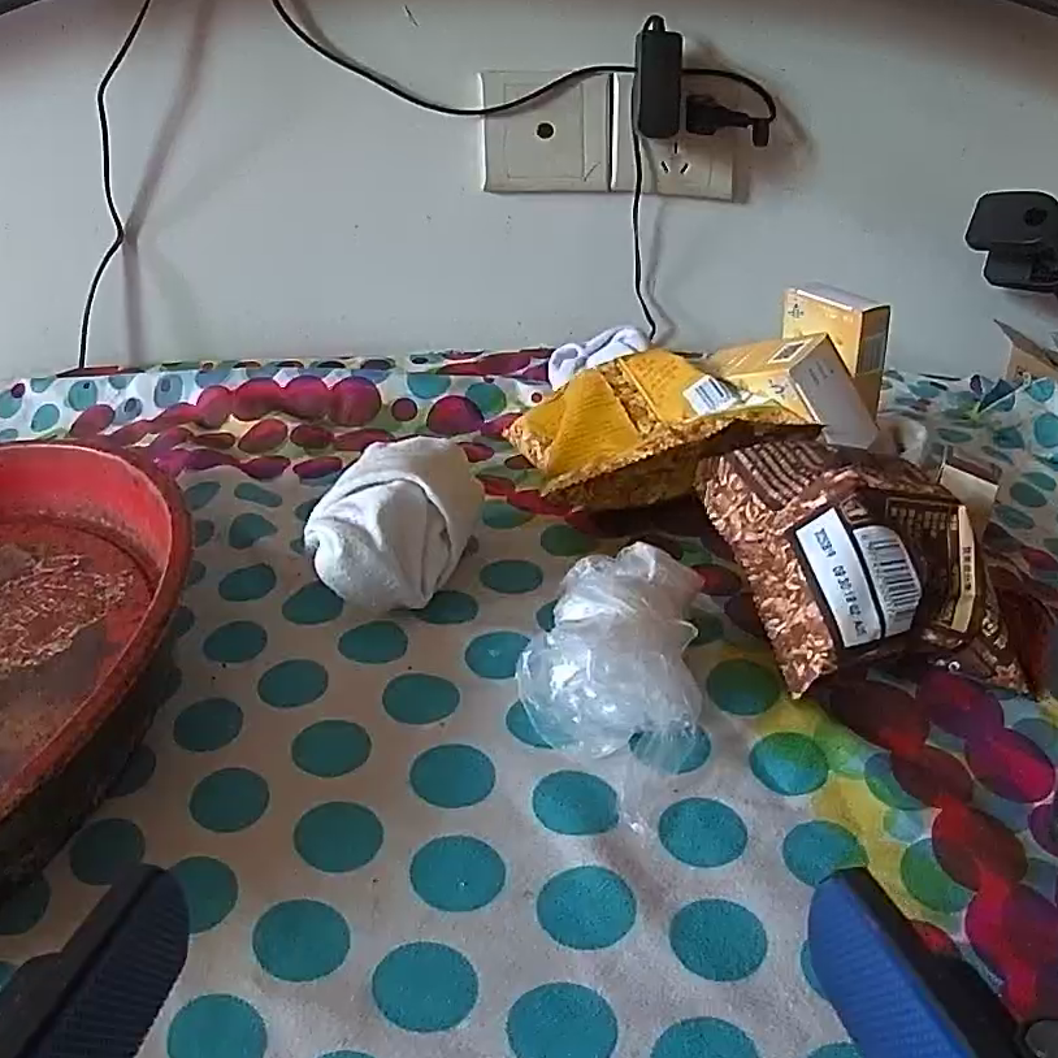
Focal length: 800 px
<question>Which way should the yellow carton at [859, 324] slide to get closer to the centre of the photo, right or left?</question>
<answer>left</answer>
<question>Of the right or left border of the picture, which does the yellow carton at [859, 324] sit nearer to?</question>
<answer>right</answer>
